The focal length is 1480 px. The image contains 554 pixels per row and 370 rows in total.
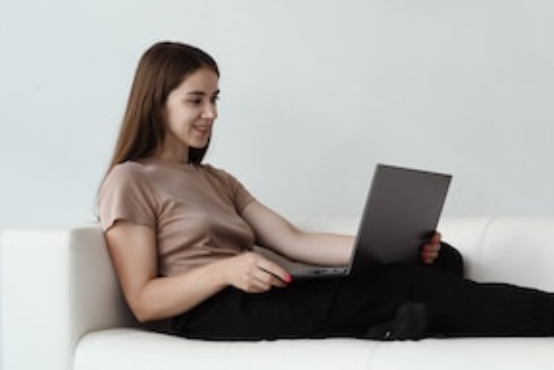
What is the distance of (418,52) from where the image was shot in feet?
13.8

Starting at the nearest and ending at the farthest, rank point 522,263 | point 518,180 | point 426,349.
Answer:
point 426,349
point 522,263
point 518,180

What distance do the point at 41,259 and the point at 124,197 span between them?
0.24 m

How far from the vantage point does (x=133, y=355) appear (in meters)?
3.18

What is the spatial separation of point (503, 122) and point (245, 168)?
0.74m

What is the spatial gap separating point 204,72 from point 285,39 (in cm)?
74

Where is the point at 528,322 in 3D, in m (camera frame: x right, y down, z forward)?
(0.50, 0.28, 2.97)

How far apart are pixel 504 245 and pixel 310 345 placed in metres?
0.69

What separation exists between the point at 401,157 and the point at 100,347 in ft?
4.21

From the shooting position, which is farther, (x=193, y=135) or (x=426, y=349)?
(x=193, y=135)

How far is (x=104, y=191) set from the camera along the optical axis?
3434mm

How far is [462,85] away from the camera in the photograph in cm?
418

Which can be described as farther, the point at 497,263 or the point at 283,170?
the point at 283,170

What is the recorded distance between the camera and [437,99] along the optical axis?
4186 millimetres

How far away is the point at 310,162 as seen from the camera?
4216 mm

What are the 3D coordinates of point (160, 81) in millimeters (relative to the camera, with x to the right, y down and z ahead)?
(-277, -244, 3530)

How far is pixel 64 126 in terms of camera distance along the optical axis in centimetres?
424

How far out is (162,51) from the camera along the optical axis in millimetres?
3556

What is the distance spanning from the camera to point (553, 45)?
4159mm

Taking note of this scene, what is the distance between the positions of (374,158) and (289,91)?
307 mm

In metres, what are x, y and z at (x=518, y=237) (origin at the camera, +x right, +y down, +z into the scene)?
(0.57, 0.13, 3.51)

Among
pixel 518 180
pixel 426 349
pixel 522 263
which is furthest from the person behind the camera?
pixel 518 180
